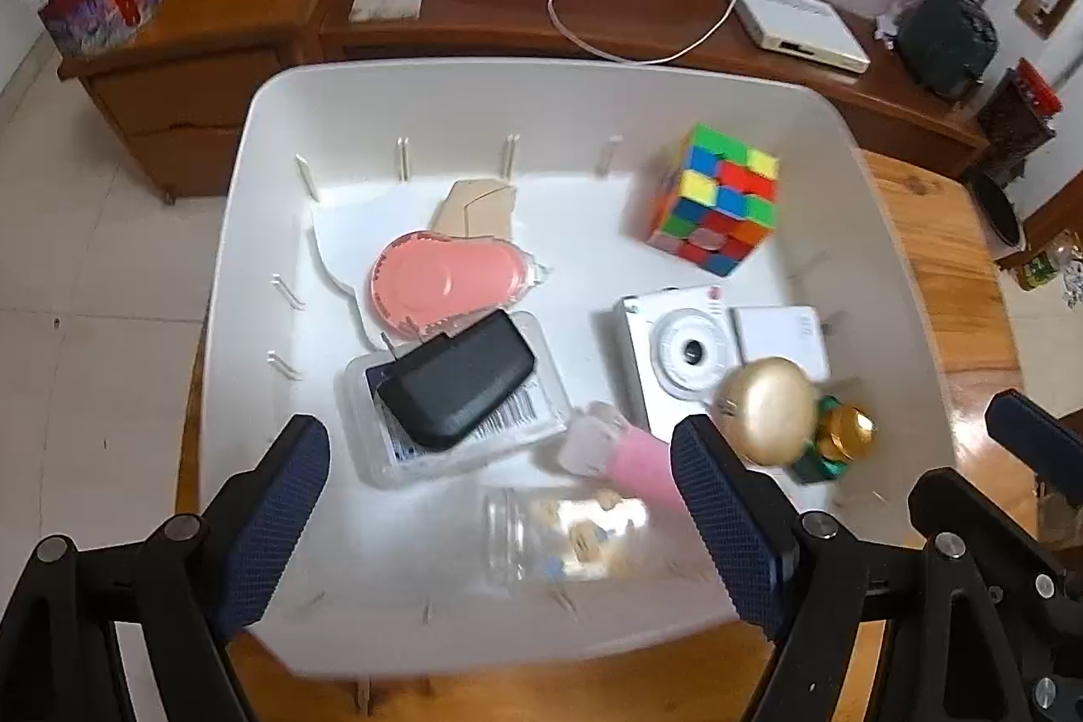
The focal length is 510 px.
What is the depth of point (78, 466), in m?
0.74
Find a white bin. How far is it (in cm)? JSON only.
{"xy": [247, 197], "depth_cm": 18.8}
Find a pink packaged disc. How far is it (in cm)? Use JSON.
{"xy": [442, 282], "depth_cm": 22.2}
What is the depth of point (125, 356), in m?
0.86
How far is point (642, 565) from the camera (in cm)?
20.9
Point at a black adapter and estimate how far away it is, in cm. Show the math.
Position in the image: (461, 377)
Endpoints: (394, 417), (531, 348)
Span in pixels = sqrt((531 - 394)^2 + (417 - 348)^2) = 153 px
Physical span ≈ 5.8 cm
Depth = focal length * physical span / span in pixels = 510 * 5.8 / 153 = 19.3 cm
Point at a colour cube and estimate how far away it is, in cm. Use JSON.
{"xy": [718, 200], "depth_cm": 23.5}
